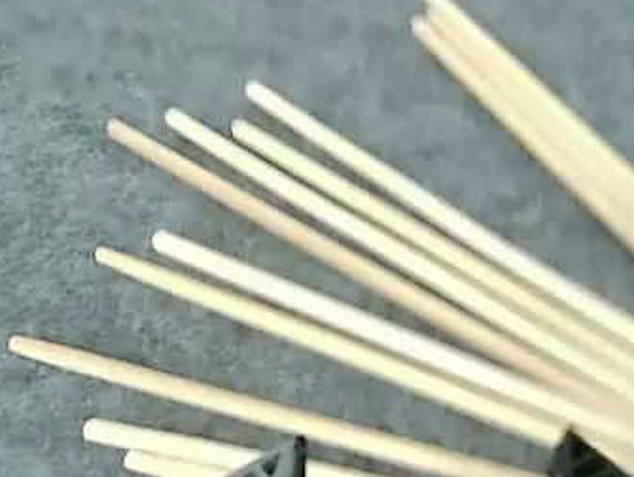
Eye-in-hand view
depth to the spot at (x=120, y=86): 276 mm
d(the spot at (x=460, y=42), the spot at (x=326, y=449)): 132 mm
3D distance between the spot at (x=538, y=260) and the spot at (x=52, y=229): 133 mm
